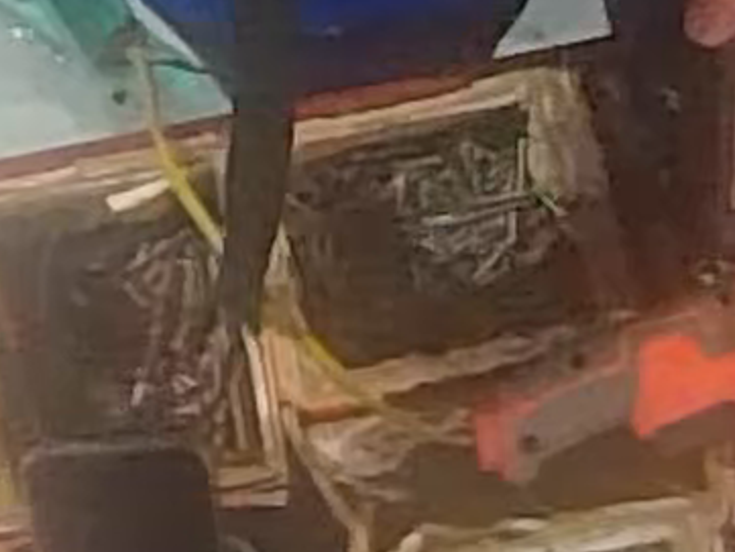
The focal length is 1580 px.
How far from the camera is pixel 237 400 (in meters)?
0.713

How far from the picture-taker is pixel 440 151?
72.7 centimetres

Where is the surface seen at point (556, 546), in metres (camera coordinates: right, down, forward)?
(0.079, 0.113, 0.648)

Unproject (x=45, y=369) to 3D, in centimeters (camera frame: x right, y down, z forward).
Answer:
(-14.1, 4.2, 72.2)

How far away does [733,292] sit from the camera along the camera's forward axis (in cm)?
62.6

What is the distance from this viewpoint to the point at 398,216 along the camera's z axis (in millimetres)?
723

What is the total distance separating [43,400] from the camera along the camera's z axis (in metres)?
0.717

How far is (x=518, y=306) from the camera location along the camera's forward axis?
0.706m

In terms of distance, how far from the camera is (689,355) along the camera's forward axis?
62.0 centimetres

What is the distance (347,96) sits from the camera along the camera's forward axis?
2.216 feet

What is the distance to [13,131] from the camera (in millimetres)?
1506
